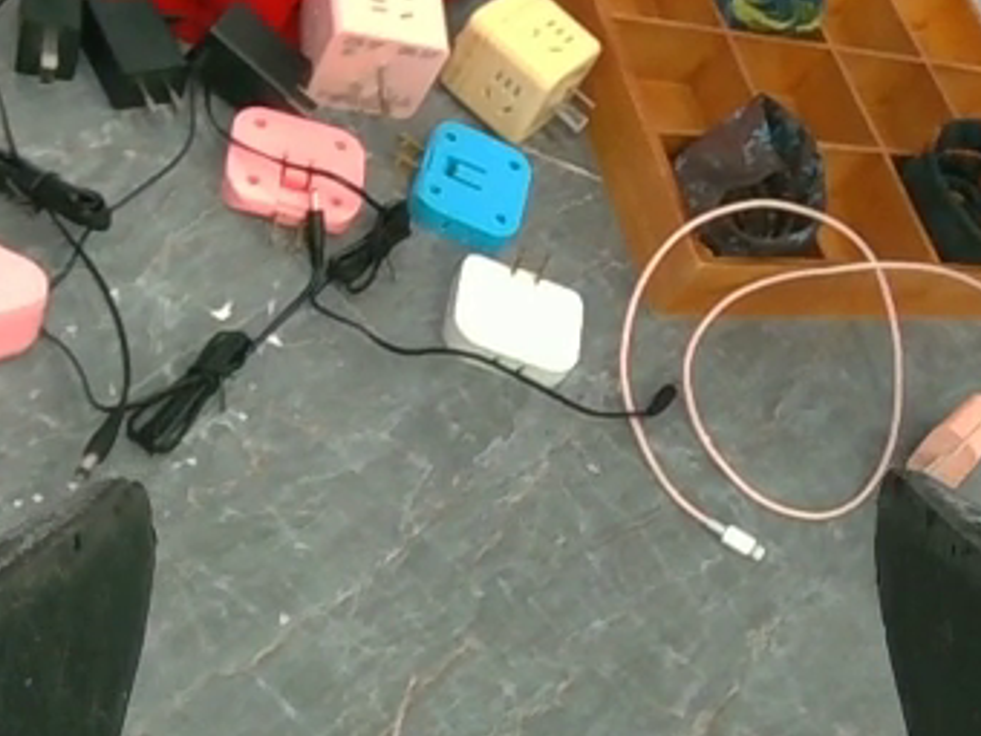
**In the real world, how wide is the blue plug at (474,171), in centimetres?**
6

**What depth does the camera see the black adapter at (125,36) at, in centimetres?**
57

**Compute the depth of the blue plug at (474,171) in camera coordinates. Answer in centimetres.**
64

